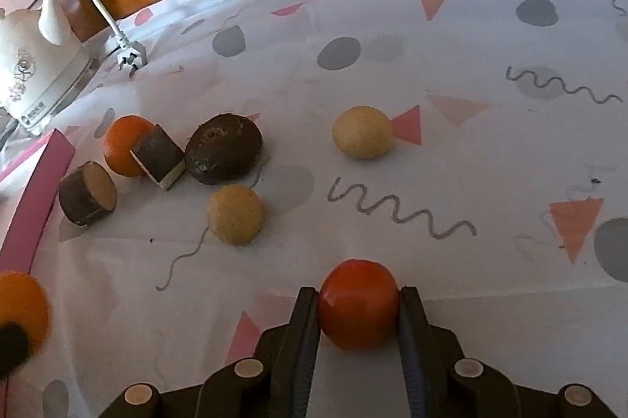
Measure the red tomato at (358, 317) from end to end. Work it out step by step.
Physical size ≈ 2.9 cm
Endpoints: (358, 259), (358, 350)
Apparent size = 350 - 259 = 91 px
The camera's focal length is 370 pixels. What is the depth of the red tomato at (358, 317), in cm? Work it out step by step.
Depth = focal length · physical size / apparent size = 370 · 2.9 / 91 = 11.8 cm
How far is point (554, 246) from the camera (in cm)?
12.3
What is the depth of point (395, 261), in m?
0.137
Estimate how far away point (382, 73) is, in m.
0.207
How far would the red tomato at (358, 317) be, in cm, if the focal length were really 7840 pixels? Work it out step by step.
Depth = focal length · physical size / apparent size = 7840 · 2.9 / 91 = 249.8 cm
